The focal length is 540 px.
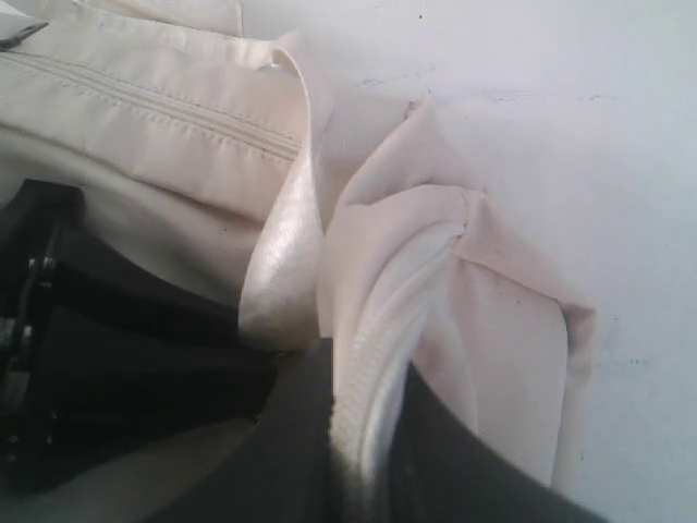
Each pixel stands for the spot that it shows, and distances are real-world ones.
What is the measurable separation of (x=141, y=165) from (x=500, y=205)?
181mm

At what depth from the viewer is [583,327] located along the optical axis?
10.14 inches

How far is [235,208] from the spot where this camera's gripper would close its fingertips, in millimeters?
131

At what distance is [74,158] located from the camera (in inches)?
9.29

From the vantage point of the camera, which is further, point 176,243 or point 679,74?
point 679,74

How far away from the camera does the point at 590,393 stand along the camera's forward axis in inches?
10.08

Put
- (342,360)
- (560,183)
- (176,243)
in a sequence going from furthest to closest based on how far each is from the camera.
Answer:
(560,183)
(176,243)
(342,360)

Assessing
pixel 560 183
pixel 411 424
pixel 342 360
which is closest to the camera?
pixel 411 424

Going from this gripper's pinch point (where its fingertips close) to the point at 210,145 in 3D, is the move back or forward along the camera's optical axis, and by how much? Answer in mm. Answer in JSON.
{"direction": "forward", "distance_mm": 120}

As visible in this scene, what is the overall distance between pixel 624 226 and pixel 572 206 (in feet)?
0.09

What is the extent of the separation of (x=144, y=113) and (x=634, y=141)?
0.25 meters

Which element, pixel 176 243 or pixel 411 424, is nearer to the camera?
pixel 411 424

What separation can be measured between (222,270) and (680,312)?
22.0cm

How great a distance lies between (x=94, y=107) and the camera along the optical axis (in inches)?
9.57

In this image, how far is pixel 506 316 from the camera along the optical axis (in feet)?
0.80

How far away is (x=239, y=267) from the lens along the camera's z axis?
0.23m

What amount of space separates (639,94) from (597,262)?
0.335 ft

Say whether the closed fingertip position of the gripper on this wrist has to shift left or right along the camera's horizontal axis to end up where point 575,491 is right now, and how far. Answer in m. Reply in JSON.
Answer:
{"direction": "right", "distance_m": 0.100}

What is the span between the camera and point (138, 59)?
0.860ft

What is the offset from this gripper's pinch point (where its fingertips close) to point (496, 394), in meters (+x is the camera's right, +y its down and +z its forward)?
(0.061, 0.032, 0.107)

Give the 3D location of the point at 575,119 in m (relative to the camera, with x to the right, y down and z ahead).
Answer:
(0.126, -0.066, 0.300)

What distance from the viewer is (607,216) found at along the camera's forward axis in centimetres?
28.3

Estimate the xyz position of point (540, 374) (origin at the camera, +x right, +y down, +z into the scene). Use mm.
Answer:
(86, 61, 241)

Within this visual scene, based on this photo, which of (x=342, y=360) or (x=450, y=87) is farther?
(x=450, y=87)

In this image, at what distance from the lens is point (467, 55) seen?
317 mm

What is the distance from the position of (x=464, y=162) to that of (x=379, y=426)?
22.8 cm

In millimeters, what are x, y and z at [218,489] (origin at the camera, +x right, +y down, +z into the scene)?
(-16, 31, 66)
